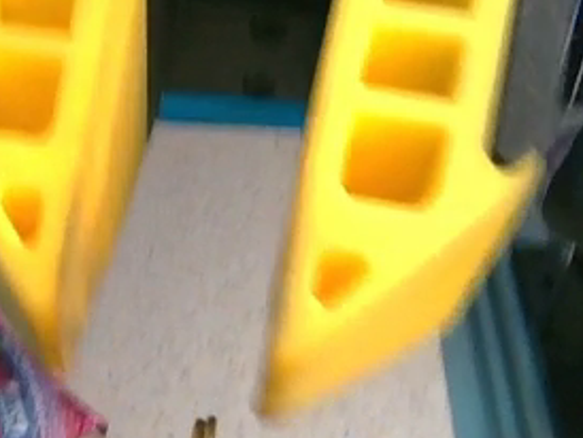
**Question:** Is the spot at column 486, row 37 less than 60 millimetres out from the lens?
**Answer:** no

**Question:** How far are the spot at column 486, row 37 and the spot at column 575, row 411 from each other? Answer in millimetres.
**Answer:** around 412 millimetres

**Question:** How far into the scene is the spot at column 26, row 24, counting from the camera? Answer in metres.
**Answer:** around 0.100 metres

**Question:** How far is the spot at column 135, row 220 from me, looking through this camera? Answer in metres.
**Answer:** around 0.595 metres

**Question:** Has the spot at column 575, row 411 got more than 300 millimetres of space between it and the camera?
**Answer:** yes

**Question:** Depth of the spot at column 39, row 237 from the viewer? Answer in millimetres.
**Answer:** around 88 millimetres

